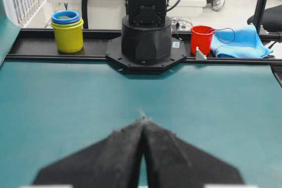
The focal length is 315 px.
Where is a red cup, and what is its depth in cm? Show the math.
Pixel: (202, 39)
Endpoints: (191, 39), (211, 40)
Size in the image = sqrt((211 - 191)**2 + (40 - 39)**2) = 20 px
Physical size ~ 5.6 cm
Distance = focal length * physical size / size in the image = 315 * 5.6 / 20 = 88.2 cm
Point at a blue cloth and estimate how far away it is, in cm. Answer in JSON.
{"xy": [235, 41], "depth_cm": 93.2}
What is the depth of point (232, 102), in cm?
68.9
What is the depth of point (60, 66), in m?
0.84
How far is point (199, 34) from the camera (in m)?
0.86
